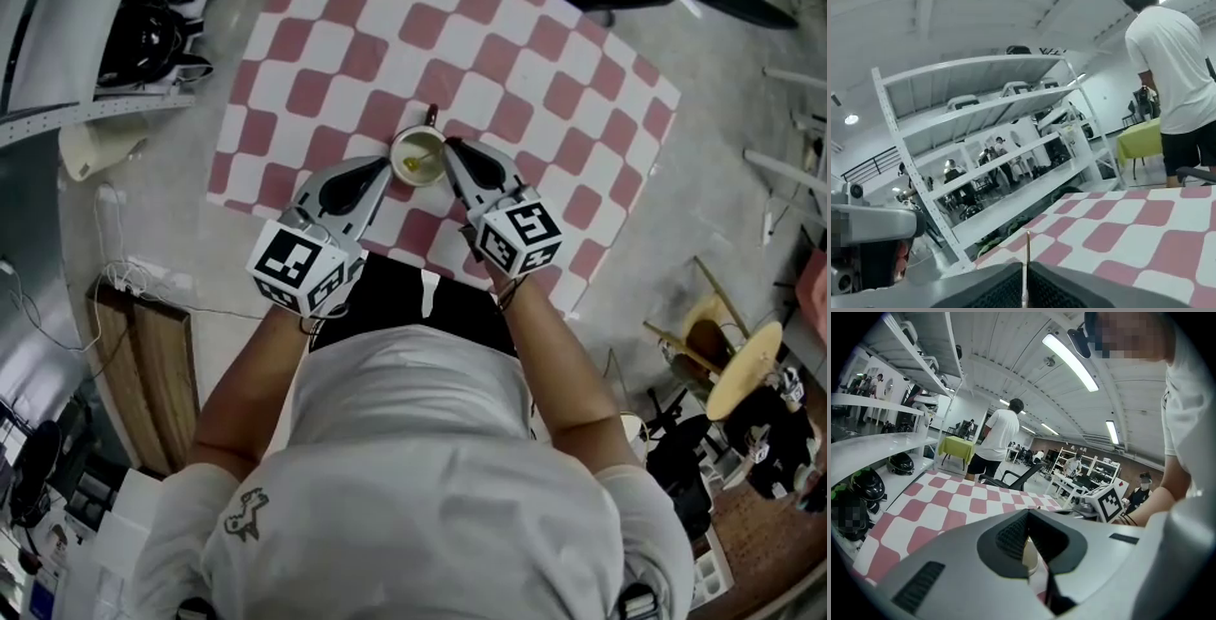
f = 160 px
Q: What's the camera's distance to the surface at (1161, 179)?
Options: 3.4 m | 0.8 m | 1.7 m
A: 1.7 m
Q: Which is at a greater distance from the camera, the surface at (877, 197) or the surface at (1092, 200)?
Options: the surface at (1092, 200) | the surface at (877, 197)
A: the surface at (877, 197)
Q: As seen in the photo, which lies farther from the camera: the surface at (951, 142) or the surface at (1005, 36)?
Options: the surface at (1005, 36) | the surface at (951, 142)
A: the surface at (1005, 36)
Q: is the surface at (1032, 36) further away than 5 m from cam
Options: Yes | No
A: No
Q: The surface at (1161, 179) to the surface at (1005, 36), how far?
Options: 5.4 m | 2.9 m | 9.8 m | 18.0 m
A: 2.9 m
Q: Tell me the distance from the viewpoint to the surface at (955, 138).
Options: 2.7 m | 0.9 m | 1.6 m
A: 1.6 m
Q: What is the direct line distance between the surface at (1092, 200) and the surface at (1032, 36)?
Options: 3.0 m | 6.6 m
A: 3.0 m
